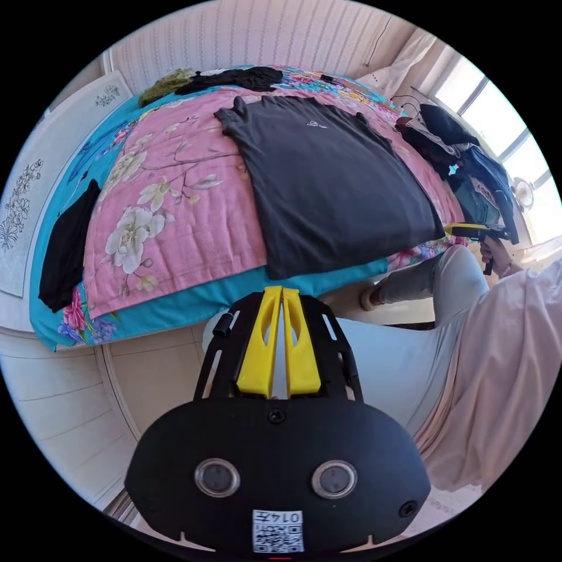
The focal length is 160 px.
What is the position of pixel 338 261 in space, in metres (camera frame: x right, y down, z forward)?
(0.098, -0.046, 0.283)

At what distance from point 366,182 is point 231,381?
0.40m

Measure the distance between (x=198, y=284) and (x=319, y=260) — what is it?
0.649 feet

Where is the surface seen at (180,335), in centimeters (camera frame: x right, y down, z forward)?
(-51.9, 23.9, 71.0)

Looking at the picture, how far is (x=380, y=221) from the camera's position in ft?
0.92

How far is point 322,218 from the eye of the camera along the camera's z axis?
0.26 m

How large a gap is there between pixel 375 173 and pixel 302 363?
1.431 ft

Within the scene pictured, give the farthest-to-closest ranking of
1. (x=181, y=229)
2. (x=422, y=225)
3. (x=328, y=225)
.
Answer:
(x=422, y=225) → (x=328, y=225) → (x=181, y=229)

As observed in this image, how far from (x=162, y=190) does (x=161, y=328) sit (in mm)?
256

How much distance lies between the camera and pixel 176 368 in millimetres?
671

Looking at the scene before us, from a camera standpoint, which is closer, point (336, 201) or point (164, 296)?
point (164, 296)

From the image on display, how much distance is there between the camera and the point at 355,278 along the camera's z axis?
335 millimetres

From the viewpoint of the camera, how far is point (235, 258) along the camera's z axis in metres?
0.23

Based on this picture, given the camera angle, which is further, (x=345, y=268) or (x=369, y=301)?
(x=369, y=301)

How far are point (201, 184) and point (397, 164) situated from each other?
517 mm

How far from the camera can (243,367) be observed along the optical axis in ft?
0.22

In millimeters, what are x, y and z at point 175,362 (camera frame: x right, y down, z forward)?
(-546, 378, 678)

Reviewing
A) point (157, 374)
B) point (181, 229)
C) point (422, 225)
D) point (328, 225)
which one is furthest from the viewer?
point (157, 374)

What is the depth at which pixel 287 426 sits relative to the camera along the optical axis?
0.04m

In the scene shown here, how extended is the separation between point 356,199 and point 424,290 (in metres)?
0.51

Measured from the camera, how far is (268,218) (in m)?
0.24

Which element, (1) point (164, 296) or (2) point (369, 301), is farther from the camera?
(2) point (369, 301)

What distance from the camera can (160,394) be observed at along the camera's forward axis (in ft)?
2.03
